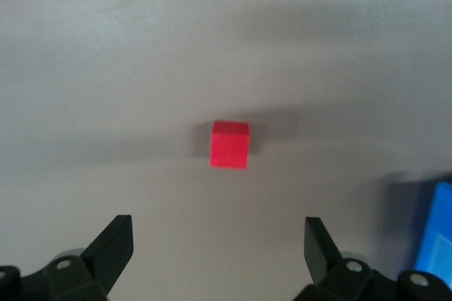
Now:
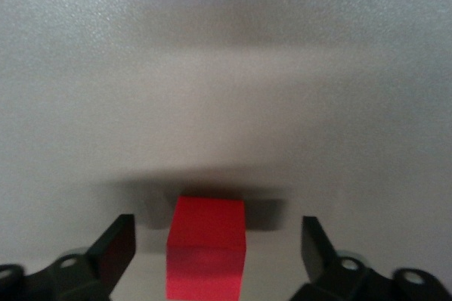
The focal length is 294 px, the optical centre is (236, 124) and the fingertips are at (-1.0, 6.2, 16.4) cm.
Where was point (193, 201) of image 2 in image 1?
[223, 124]
